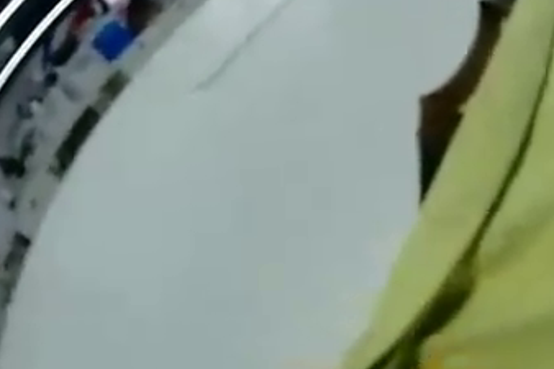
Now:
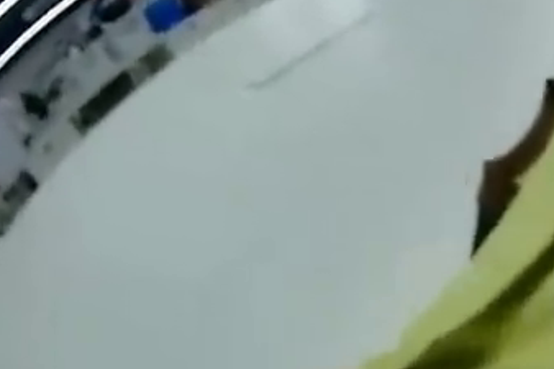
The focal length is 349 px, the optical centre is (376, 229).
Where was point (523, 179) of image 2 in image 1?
[467, 106]
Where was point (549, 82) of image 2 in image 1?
[483, 3]
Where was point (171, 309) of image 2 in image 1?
[161, 320]
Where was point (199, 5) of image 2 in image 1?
[143, 24]
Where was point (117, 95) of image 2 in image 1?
[85, 130]
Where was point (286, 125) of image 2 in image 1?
[235, 114]
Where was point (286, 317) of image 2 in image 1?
[259, 301]
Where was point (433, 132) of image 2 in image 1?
[373, 83]
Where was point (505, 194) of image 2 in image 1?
[449, 125]
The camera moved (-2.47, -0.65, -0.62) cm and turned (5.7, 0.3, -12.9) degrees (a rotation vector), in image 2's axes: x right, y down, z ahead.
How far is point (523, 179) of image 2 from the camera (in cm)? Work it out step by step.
In image 1: (467, 106)
Lens distortion: too large to triangulate
Depth by eye ≈ 19.0 cm
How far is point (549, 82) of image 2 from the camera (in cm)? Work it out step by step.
In image 1: (483, 3)
Lens distortion: too large to triangulate
Depth by eye ≈ 23.1 cm
